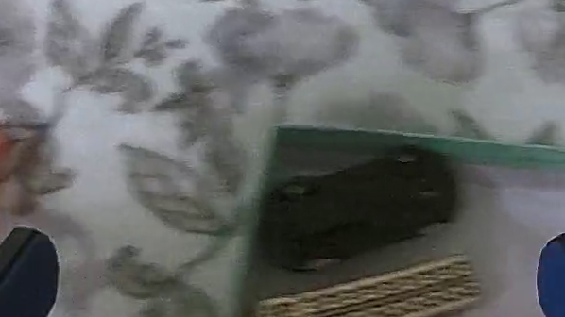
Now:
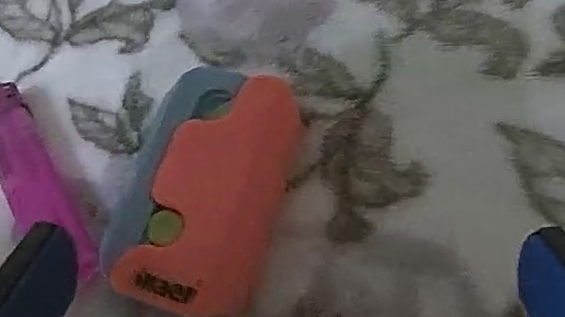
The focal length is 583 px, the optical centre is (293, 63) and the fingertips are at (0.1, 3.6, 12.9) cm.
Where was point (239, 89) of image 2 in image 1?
out of view
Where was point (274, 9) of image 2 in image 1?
[5, 71]
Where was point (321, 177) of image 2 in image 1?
[15, 176]
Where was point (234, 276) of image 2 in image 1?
out of view
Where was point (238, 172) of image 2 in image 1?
out of view
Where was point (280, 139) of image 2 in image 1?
out of view
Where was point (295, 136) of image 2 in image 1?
[0, 151]
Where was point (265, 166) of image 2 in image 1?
out of view
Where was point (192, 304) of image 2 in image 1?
out of view
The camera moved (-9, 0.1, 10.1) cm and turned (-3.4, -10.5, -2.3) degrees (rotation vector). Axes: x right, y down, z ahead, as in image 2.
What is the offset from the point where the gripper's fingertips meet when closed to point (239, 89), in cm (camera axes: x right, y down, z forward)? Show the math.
Match in image 1: out of view, so can't triangulate
Estimated depth ≈ 15.8 cm
Right of the camera = (x − centre x) × depth / focal length = (239 − 293) × 15.8 / 583 = -1.5 cm
Down from the camera = (y − centre y) × depth / focal length = (89 − 63) × 15.8 / 583 = 0.7 cm
From the fingertips = (right, down, depth) − fingertips = (-1.5, 0.7, 15.8) − (0.1, 3.6, 12.9) = (-1.6, -2.9, 2.9) cm
Would the fingertips close on that exact spot? no
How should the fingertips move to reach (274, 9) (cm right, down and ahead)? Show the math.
Match in image 1: (5, 71)
Lens distortion: too large to triangulate
Estimated depth ≈ 19.6 cm
Right of the camera = (x − centre x) × depth / focal length = (274 − 293) × 19.6 / 583 = -0.6 cm
Down from the camera = (y − centre y) × depth / focal length = (9 − 63) × 19.6 / 583 = -1.8 cm
From the fingertips = (right, down, depth) − fingertips = (-0.6, -1.8, 19.6) − (0.1, 3.6, 12.9) = (-0.7, -5.4, 6.7) cm
Would the fingertips close on that exact spot? no
